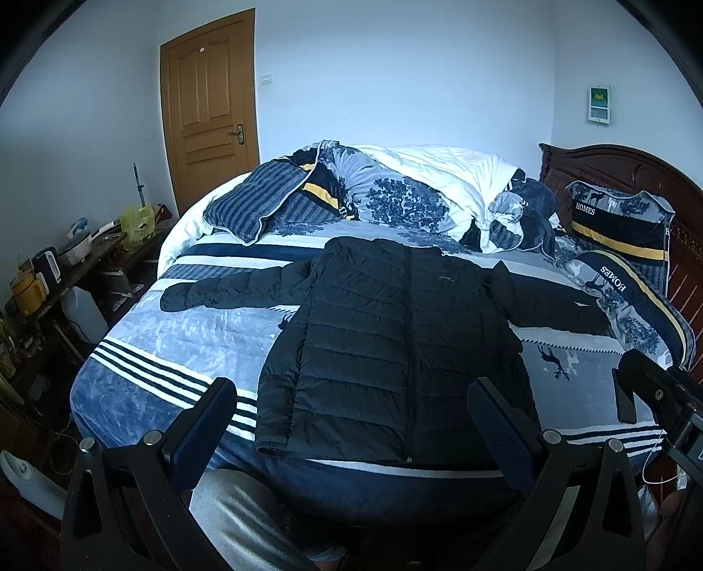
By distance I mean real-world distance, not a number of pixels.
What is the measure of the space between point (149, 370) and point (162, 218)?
2245 mm

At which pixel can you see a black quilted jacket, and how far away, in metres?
(396, 343), 0.502 metres

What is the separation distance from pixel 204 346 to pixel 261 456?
301 mm

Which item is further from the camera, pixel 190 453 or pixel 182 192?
pixel 182 192

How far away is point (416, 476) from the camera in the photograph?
0.345 metres

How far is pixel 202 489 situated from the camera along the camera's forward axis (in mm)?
279

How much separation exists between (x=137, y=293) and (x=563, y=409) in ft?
6.850

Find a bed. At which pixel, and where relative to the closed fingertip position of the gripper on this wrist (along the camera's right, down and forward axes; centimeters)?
(185, 352), offset (-37.8, 7.7, 39.7)

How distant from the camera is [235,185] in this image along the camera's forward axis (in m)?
1.075

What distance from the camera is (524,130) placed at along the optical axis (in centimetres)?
151.1

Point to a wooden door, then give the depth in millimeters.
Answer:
(209, 106), 1627 millimeters

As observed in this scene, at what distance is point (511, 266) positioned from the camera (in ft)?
2.760

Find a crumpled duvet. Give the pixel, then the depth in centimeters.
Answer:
[418,189], 97.4 centimeters

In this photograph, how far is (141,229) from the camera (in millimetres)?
1299

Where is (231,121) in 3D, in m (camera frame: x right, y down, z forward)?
(-1.007, -1.522, 1.737)

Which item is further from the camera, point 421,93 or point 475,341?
point 421,93

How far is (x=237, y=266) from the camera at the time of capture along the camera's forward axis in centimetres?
84.4

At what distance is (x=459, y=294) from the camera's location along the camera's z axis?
2.116 ft

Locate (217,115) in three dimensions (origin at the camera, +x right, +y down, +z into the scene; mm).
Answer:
(-1144, -1604, 1690)

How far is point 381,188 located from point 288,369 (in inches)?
32.43

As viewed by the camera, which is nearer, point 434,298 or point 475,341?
point 475,341
